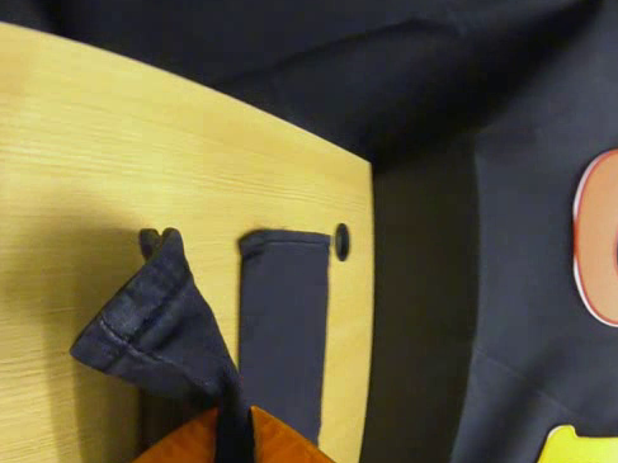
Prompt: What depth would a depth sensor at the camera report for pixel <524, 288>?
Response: 0.585 m

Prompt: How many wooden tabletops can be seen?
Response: Just one

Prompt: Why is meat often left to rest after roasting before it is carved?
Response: Resting helps the meat keep its juices when it is cut.

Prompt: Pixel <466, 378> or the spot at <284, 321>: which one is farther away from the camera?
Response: pixel <466, 378>

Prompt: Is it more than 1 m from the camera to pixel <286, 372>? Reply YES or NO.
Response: NO

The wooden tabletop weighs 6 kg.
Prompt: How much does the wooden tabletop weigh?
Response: The wooden tabletop weighs 6 kg.

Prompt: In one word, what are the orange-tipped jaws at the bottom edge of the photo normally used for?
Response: Gripping

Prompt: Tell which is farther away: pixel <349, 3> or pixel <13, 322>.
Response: pixel <349, 3>

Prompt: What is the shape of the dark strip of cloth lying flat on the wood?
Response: It is a long, narrow rectangle.

